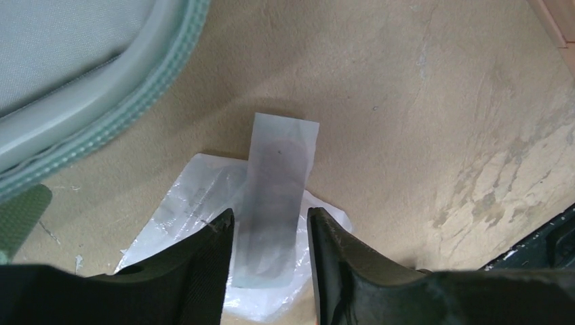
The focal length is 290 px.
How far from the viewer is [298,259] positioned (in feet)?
0.599

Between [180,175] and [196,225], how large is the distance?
30mm

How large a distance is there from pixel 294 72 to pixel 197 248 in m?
0.090

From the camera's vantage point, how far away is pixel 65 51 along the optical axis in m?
0.102

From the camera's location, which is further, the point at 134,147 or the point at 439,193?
the point at 439,193

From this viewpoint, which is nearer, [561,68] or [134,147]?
[134,147]

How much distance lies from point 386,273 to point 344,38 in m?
0.112

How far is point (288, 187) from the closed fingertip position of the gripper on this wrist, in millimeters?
15

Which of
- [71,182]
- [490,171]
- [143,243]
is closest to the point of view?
[71,182]

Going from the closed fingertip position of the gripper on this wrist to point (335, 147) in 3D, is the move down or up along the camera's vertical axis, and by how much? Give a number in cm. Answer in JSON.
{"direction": "up", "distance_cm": 3.5}

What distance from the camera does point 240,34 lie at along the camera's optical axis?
0.124 metres

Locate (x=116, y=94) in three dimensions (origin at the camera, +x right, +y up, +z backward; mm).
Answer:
(-28, 11, -46)

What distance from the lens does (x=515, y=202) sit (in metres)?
0.257

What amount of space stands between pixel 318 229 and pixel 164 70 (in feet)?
0.321

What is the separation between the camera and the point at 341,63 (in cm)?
14.5

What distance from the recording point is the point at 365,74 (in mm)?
152

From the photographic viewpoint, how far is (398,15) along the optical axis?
14.4cm

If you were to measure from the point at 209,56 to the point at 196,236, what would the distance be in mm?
74

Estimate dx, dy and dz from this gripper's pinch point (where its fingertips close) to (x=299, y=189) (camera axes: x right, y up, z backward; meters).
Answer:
(0.012, 0.012, -0.004)

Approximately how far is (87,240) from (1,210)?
0.245 feet

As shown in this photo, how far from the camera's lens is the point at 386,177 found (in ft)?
0.619

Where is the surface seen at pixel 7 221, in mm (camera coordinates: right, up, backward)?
(-73, -15, -74)

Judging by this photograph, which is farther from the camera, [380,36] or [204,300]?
[380,36]

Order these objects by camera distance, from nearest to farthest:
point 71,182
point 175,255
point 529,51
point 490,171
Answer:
1. point 175,255
2. point 71,182
3. point 529,51
4. point 490,171

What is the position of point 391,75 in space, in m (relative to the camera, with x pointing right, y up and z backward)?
(0.054, 0.049, -0.158)

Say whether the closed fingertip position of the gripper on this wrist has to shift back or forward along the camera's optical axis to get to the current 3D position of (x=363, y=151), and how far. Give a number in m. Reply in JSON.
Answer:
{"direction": "forward", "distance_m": 0.025}

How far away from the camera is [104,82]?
0.046m
